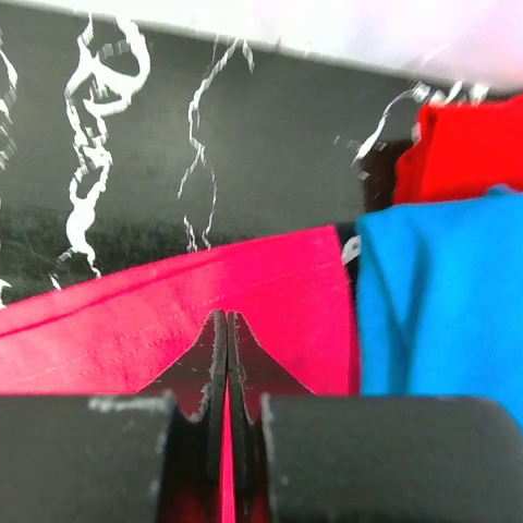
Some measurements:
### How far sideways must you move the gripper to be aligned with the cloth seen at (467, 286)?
Looks like 7.3 centimeters right.

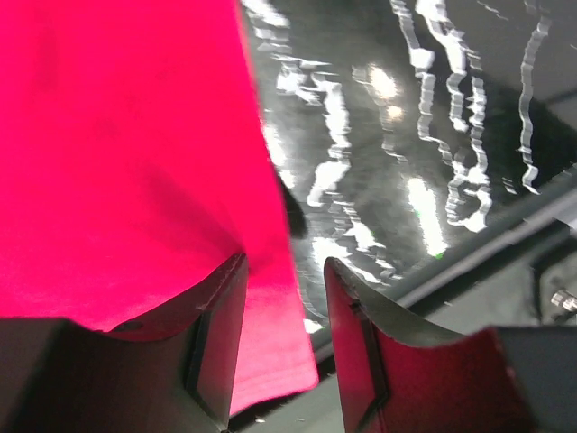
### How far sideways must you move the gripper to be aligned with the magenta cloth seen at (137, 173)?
Looks like 5.1 centimeters left.

